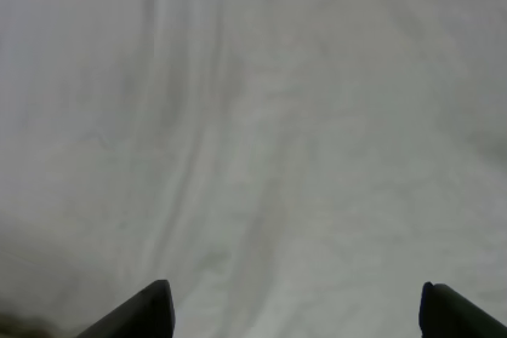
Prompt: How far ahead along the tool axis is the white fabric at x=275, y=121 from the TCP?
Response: 11.9 centimetres.

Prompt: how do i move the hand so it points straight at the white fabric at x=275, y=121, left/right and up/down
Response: 1.6 centimetres to the left and 0.3 centimetres up.

